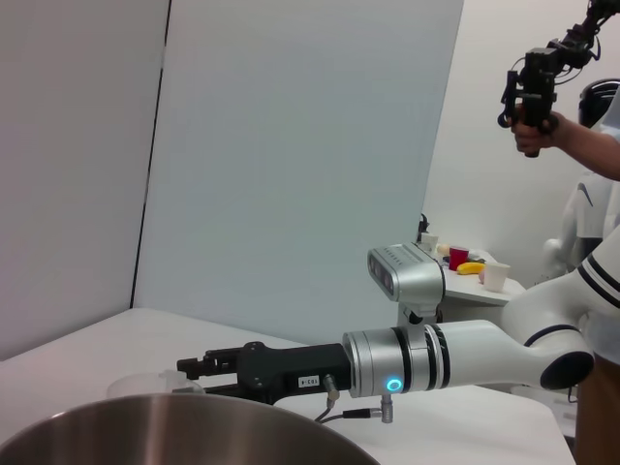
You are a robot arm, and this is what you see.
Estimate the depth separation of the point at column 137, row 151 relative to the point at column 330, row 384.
about 31.2 centimeters
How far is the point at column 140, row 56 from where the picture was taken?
about 80.0 centimeters
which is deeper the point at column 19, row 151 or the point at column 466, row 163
the point at column 466, row 163
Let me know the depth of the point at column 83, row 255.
about 76.0 centimeters
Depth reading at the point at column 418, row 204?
about 81.7 centimeters
